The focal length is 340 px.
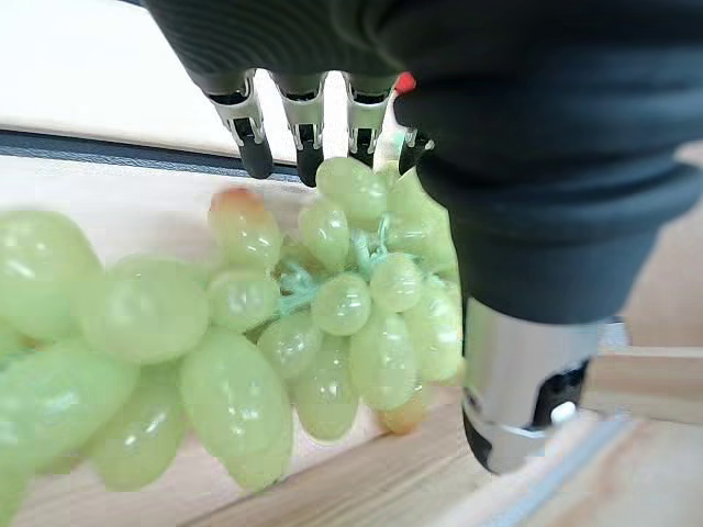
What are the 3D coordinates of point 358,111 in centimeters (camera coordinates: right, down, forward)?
(0.0, -6.8, 13.6)

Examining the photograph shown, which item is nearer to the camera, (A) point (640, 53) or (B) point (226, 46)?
(A) point (640, 53)

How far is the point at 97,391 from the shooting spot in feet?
0.30

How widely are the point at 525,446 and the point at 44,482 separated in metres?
0.16

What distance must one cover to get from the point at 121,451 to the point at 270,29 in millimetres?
124

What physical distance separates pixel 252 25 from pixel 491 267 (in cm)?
6.8

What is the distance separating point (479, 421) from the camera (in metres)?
0.09

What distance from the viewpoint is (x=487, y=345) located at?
0.08 metres

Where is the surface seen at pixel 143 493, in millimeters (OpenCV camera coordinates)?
(-87, 85, 139)

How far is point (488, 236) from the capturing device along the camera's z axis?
2.51 inches

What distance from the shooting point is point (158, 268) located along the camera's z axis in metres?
0.10

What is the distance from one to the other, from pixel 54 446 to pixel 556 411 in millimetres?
125

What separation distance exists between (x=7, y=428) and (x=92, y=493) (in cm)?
6.9

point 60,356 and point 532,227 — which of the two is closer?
point 532,227

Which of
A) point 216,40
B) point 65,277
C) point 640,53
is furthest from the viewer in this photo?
point 65,277

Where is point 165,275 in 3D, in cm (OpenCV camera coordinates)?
(-5.7, -0.2, 10.0)

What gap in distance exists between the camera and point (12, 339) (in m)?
0.10

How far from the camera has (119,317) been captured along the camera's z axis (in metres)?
0.09

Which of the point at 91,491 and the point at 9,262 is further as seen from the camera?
the point at 91,491

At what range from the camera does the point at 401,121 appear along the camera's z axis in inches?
2.67

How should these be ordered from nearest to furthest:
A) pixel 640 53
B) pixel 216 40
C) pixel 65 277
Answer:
1. pixel 640 53
2. pixel 216 40
3. pixel 65 277

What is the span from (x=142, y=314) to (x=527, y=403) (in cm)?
10.0

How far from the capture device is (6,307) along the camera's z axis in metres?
0.09
